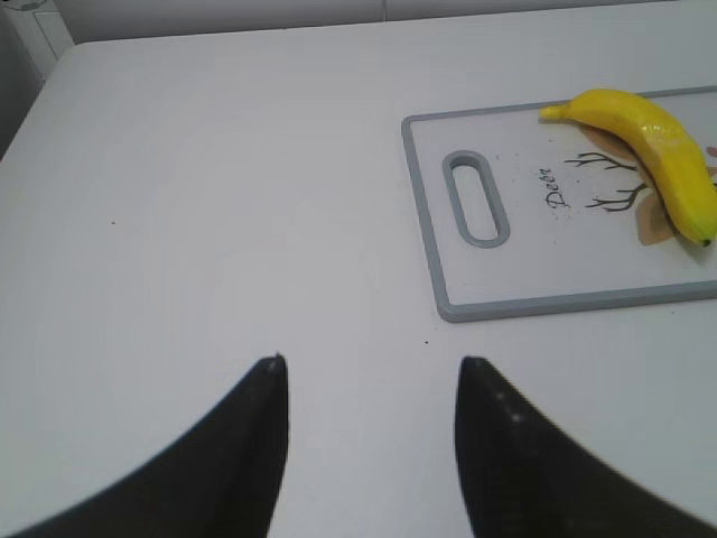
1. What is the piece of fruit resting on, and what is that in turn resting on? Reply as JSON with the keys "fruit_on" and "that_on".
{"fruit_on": "cutting board", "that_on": "white table"}
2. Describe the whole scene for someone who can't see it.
A white tabletop is mostly bare, with a pale, grey-edged cutting board at the right that has a handle slot and a printed design. A yellow banana lies across the board. Two dark gripper fingers reach in from the bottom of the view.
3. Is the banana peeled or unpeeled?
The banana is unpeeled.
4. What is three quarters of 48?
It is 36.
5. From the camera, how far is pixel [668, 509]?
The depth is 68 millimetres.
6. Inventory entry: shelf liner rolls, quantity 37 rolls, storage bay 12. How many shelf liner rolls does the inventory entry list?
The entry lists 37 rolls of shelf liner.
